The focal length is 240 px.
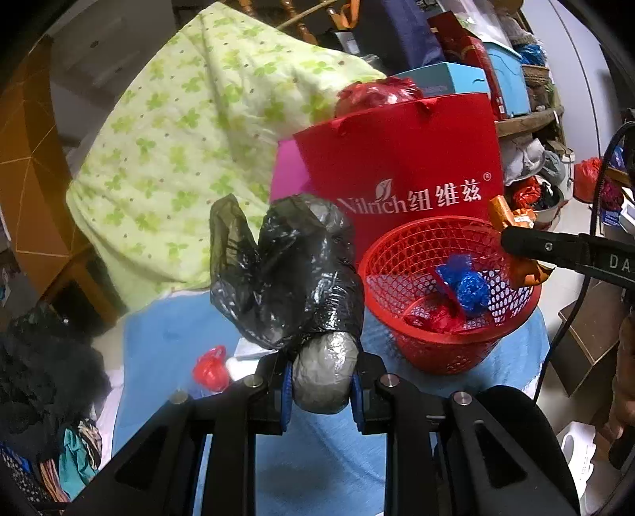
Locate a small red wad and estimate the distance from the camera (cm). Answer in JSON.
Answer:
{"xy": [210, 367], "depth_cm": 34.4}

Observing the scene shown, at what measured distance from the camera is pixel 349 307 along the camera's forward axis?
0.10m

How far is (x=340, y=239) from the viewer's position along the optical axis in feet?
0.41

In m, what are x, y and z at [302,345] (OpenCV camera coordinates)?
(-0.006, 0.029, 0.093)

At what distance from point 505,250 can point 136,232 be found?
1.20 metres

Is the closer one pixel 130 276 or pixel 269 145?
pixel 269 145

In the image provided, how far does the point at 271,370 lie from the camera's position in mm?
87

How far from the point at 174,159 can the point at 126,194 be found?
28.4cm

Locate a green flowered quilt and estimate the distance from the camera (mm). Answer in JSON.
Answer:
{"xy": [191, 139], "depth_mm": 869}

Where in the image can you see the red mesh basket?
[445,349]

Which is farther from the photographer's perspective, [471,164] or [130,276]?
[130,276]

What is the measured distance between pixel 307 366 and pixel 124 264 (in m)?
1.23

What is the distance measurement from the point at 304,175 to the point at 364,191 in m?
0.22

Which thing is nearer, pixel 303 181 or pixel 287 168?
pixel 303 181

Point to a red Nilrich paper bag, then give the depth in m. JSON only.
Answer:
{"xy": [401, 175], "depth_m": 0.325}

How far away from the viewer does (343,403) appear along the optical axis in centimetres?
8.6

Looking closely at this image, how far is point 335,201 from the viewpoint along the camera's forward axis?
0.43 metres

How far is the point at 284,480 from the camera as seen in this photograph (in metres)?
0.23

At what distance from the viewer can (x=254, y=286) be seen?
0.366 ft

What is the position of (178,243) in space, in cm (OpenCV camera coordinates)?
(-59.7, -12.3, 92.1)

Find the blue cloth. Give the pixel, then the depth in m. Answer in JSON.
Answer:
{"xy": [167, 337], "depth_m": 0.634}

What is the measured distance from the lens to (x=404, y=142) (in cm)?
28.9
